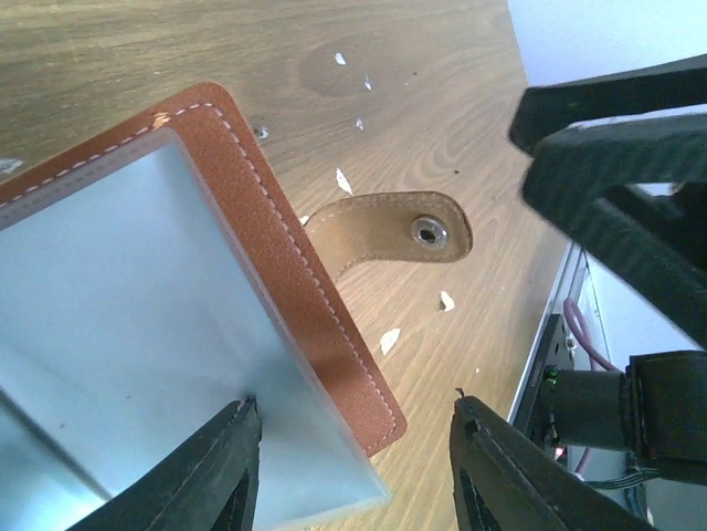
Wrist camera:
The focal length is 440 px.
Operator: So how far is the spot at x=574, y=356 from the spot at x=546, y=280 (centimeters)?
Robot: 9.4
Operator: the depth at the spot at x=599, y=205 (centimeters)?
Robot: 8.7
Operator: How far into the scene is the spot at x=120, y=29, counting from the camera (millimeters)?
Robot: 126
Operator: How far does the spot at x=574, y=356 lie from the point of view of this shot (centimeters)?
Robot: 46.7
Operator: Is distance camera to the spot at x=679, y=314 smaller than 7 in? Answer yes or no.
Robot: yes
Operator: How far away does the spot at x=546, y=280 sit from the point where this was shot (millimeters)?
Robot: 449
